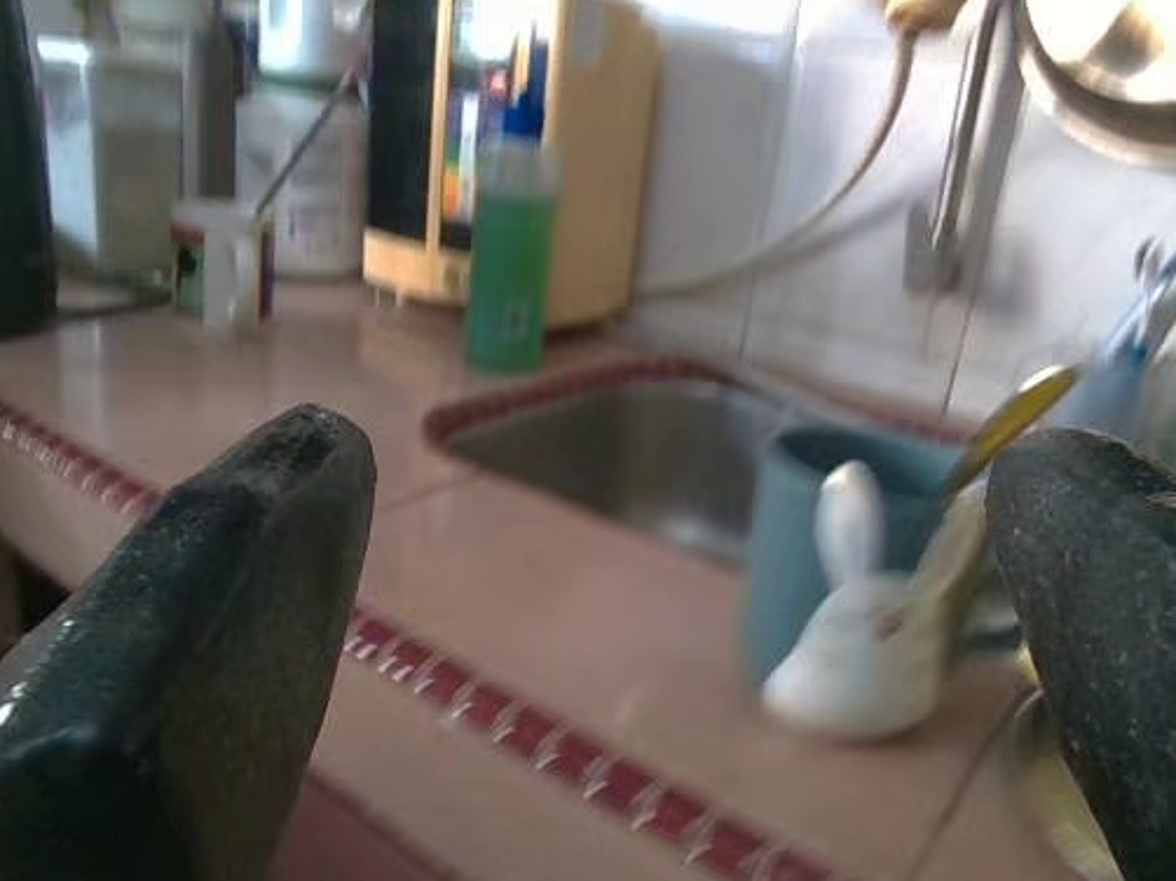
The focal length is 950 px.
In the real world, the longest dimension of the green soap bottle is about 19.9 centimeters.
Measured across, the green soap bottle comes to 5.6 centimeters.
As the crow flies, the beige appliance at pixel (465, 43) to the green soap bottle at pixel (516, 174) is 17.4 centimeters.
